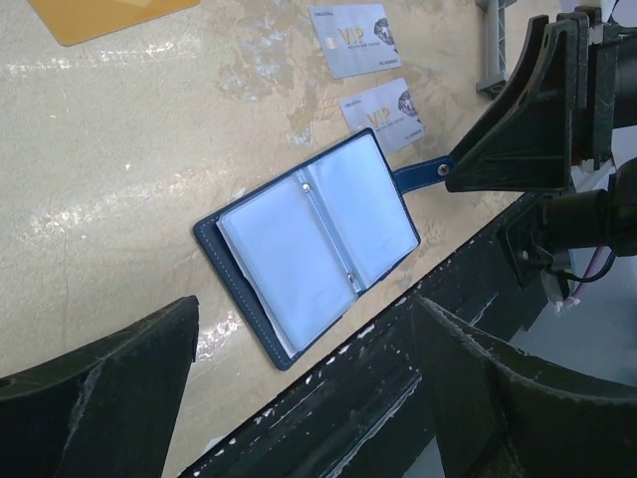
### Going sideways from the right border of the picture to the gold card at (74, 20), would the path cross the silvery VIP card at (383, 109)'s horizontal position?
yes

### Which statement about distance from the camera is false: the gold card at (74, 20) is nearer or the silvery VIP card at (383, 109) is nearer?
the silvery VIP card is nearer

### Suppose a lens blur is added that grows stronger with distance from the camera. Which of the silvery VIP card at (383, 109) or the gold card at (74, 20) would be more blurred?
the silvery VIP card

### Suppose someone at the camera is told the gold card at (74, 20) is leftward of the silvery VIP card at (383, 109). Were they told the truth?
yes

